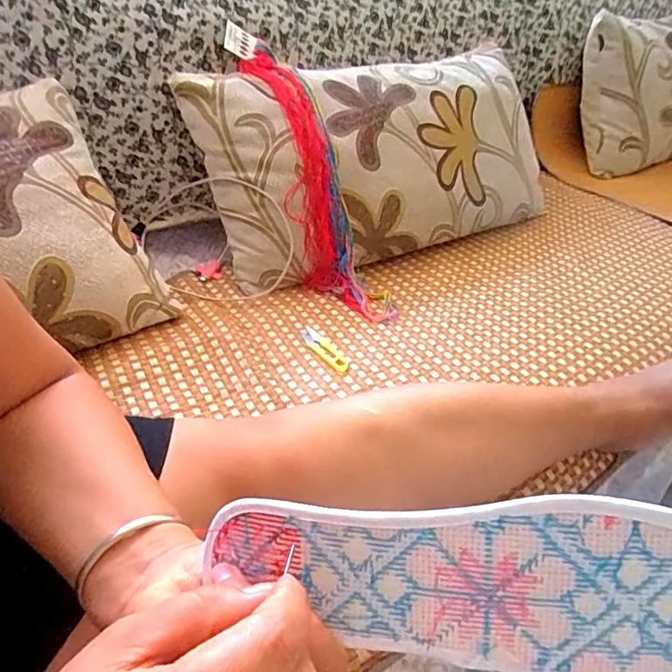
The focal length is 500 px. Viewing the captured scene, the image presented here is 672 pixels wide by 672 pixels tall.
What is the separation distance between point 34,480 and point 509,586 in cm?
28.0

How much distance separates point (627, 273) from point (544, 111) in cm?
62.0

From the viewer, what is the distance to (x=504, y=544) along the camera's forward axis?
0.21m

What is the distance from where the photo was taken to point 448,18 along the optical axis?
1.05 m

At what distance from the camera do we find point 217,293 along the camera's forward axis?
0.74m

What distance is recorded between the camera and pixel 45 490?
0.30 metres

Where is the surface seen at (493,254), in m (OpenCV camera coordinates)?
(0.270, -0.140, 0.867)

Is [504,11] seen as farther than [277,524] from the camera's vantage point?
Yes

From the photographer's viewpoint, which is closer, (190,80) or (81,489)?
(81,489)

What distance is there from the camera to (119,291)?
1.995ft

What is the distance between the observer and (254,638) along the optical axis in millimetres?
152

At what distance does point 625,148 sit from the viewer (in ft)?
3.94

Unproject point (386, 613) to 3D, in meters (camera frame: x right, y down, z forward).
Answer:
(0.022, 0.122, 0.217)

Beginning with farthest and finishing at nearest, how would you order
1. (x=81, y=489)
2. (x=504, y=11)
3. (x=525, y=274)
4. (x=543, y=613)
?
(x=504, y=11), (x=525, y=274), (x=81, y=489), (x=543, y=613)

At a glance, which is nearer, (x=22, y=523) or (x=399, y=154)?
(x=22, y=523)

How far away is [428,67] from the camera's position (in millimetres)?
934

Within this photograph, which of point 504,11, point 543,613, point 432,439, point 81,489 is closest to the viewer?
point 543,613

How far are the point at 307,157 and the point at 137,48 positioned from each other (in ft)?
0.98

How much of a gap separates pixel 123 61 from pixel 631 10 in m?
1.39

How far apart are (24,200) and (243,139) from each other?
0.30 m

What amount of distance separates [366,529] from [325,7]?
960 mm

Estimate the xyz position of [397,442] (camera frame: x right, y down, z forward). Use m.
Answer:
(0.054, 0.093, 0.436)

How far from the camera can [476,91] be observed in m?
0.91
